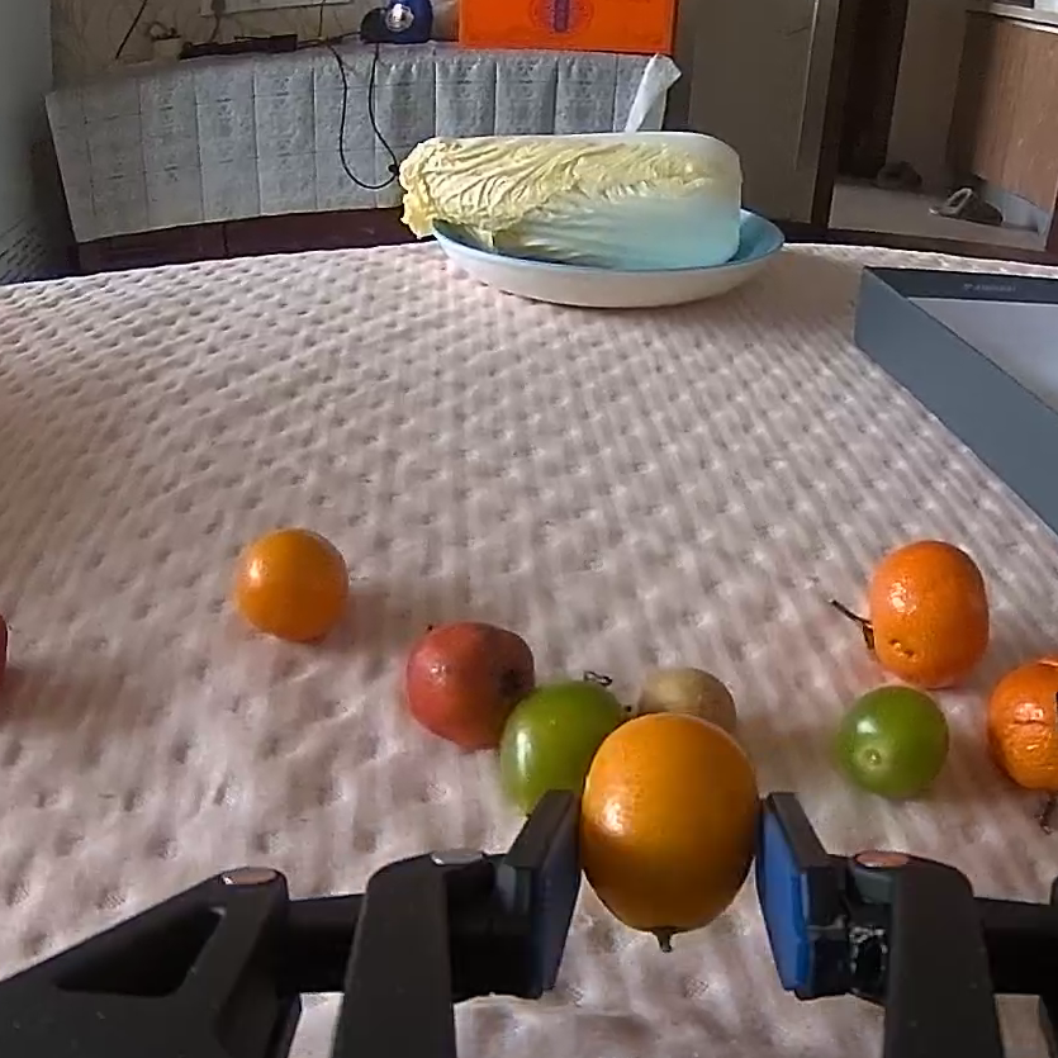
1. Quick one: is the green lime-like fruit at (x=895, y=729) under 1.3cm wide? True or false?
false
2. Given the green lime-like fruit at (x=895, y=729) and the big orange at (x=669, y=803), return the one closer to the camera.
big orange
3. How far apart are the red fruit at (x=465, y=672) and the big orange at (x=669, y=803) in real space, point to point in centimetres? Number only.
8.9
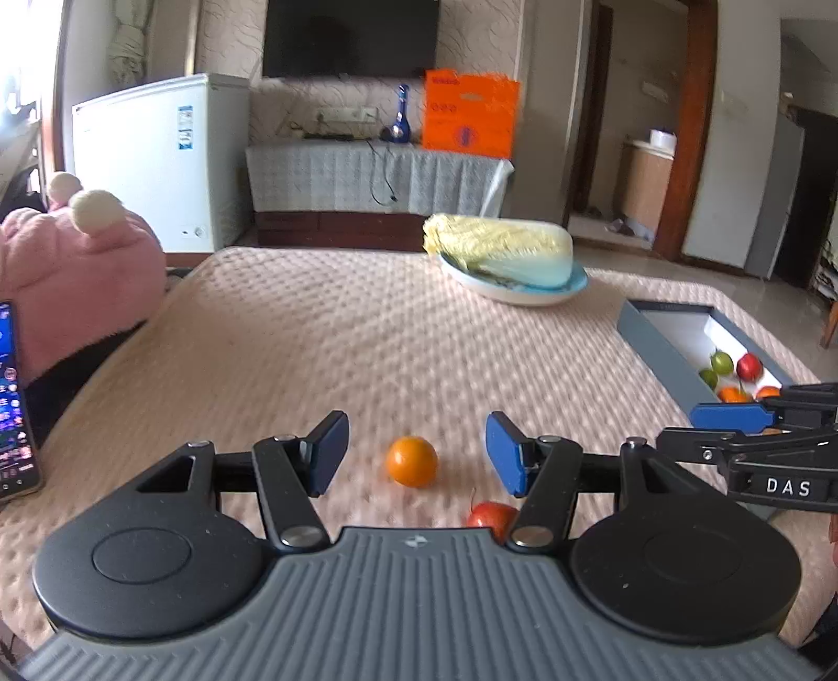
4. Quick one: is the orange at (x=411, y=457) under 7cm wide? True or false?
true
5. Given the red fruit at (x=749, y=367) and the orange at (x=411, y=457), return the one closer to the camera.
orange
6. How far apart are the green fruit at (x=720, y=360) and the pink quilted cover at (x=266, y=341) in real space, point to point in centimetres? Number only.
49.1
